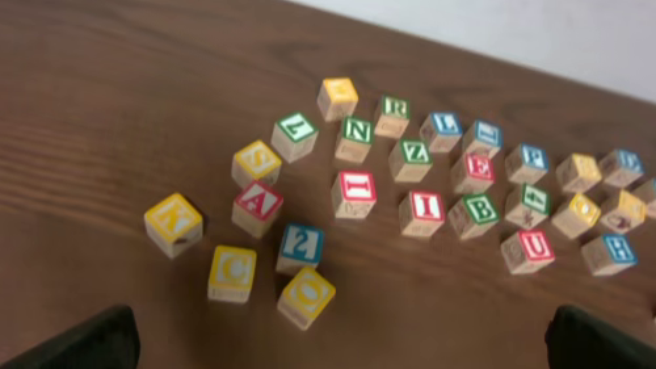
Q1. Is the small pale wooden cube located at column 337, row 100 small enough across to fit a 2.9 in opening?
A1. yep

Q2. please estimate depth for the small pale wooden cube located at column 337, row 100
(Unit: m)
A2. Looks like 0.423 m.

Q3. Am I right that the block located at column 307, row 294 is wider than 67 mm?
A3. nope

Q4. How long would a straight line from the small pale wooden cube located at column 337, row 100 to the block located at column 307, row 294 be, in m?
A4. ~0.200 m

